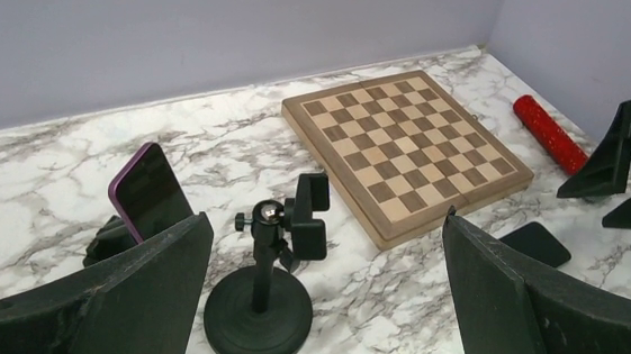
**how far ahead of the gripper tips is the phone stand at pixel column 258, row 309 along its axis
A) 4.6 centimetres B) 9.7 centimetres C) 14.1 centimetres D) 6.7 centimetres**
B)

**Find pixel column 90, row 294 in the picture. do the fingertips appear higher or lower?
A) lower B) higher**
B)

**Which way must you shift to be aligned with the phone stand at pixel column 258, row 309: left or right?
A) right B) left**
B)

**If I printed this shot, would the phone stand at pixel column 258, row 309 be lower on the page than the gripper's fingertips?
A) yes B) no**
A)

